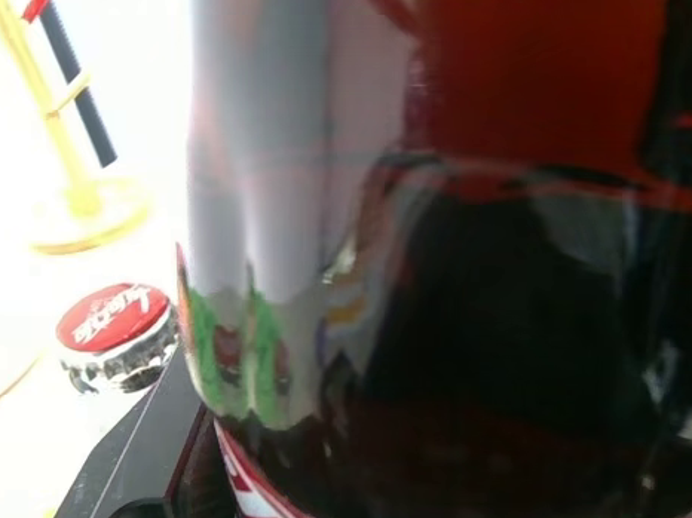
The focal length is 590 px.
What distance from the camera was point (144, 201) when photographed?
58.4 cm

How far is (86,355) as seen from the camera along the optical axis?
130 millimetres

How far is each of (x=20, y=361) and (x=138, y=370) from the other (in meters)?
0.319

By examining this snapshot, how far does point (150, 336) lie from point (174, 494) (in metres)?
0.081

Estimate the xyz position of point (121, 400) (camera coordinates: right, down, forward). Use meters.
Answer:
(-0.051, 0.032, 0.135)

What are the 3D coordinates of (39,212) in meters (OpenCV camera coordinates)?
(-0.299, -0.045, 0.590)

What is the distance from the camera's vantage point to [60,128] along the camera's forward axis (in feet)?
1.774

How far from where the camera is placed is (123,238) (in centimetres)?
55.2

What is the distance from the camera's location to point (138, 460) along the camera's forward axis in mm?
63

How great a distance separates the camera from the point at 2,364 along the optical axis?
1.309 ft

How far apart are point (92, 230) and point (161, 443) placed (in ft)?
1.721

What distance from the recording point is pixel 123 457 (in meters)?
0.064

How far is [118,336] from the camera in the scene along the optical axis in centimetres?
13.4

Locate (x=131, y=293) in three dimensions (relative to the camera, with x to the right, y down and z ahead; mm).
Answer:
(-52, 8, 144)

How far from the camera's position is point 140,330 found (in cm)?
13.6

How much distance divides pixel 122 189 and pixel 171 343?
512 millimetres
